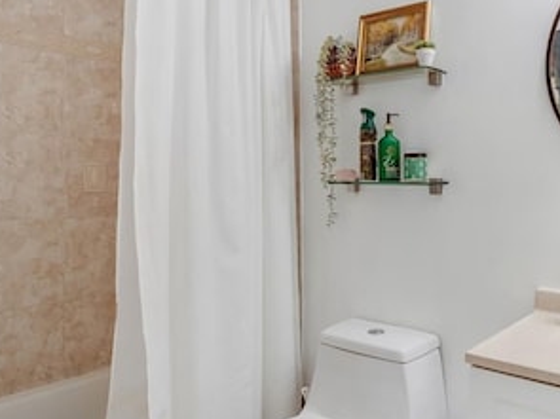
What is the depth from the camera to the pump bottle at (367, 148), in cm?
186.3
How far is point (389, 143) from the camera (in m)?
1.81
